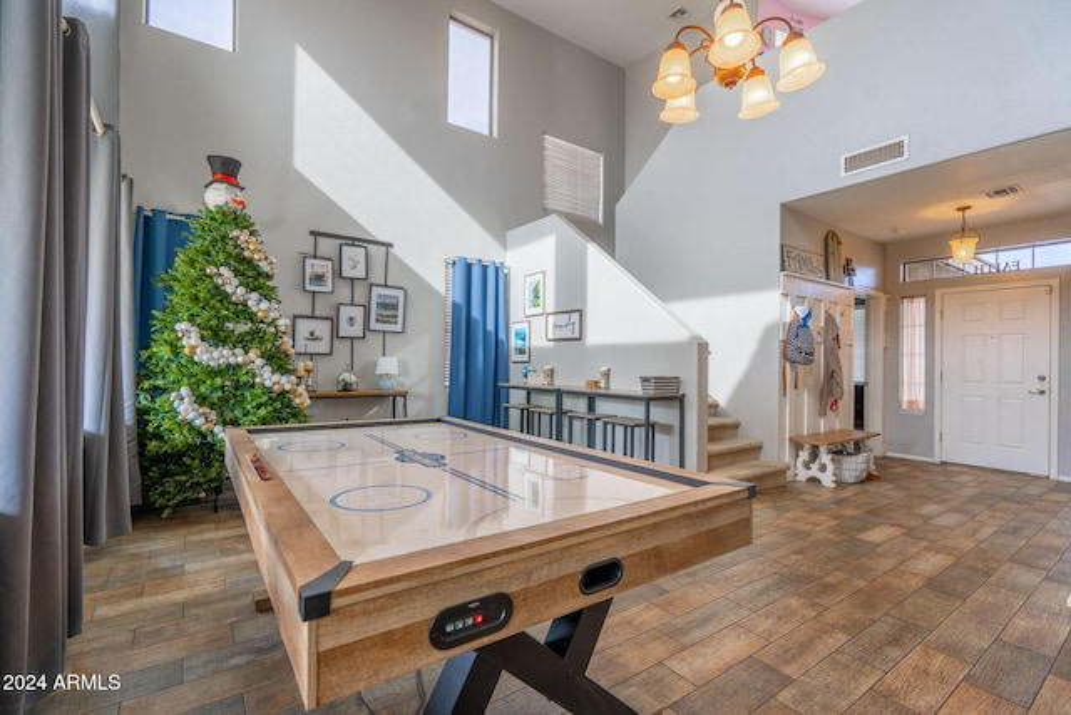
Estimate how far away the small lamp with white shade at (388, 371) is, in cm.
504.9
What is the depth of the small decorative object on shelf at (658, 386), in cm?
414.5
